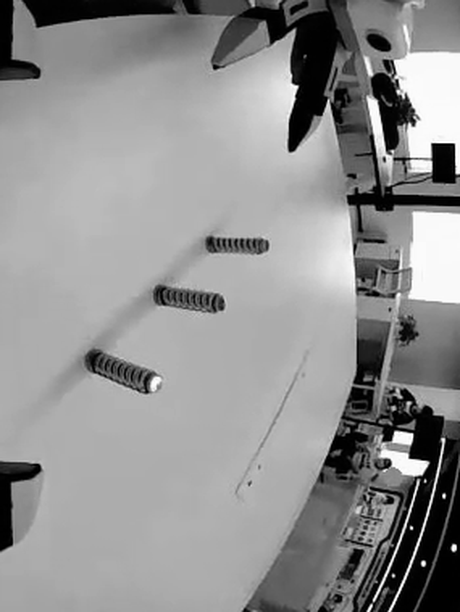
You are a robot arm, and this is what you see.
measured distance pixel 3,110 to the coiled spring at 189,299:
0.181 metres
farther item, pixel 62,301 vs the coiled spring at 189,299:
the coiled spring at 189,299
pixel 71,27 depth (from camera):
0.152 metres
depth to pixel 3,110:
0.134 metres
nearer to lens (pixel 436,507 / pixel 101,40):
pixel 101,40
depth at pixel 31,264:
0.171 metres
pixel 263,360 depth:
0.467 metres
